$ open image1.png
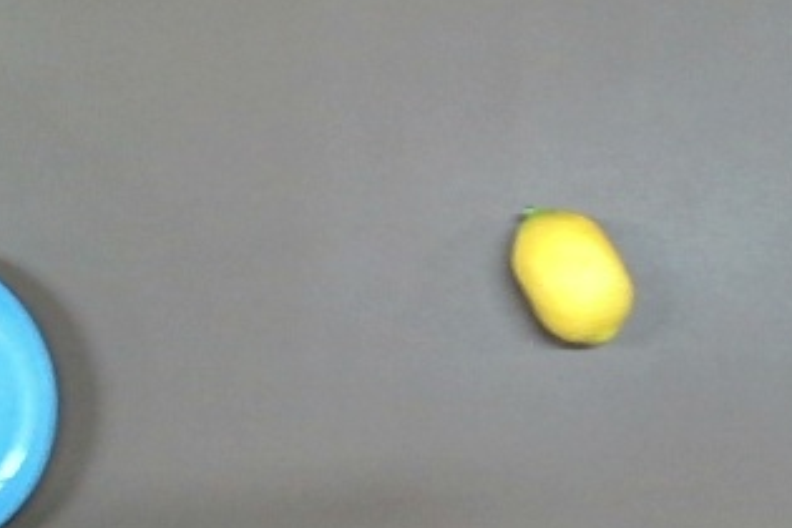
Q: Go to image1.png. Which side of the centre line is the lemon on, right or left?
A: right
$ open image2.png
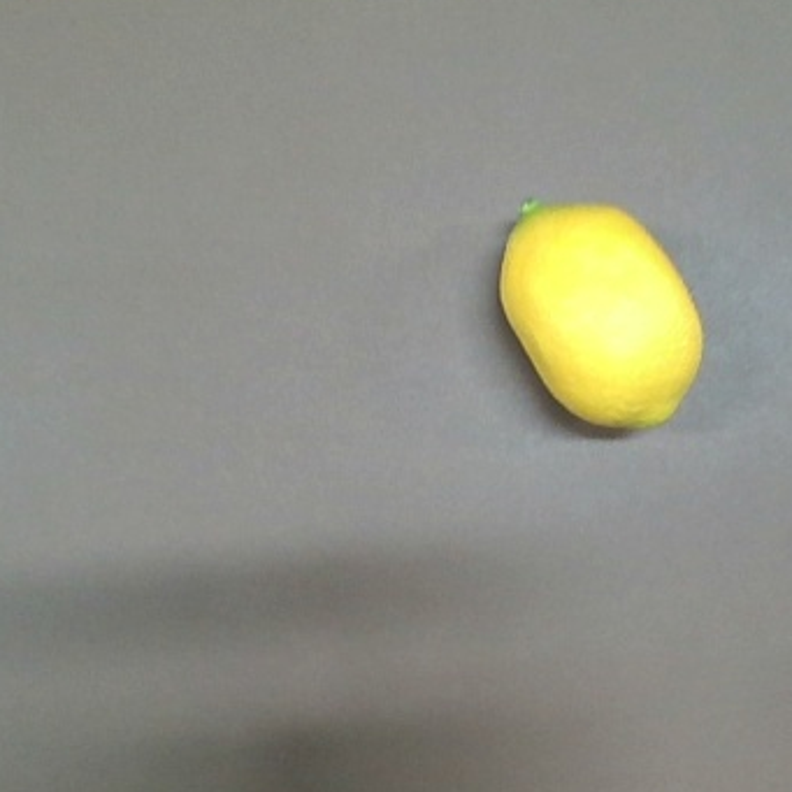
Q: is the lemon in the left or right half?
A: right
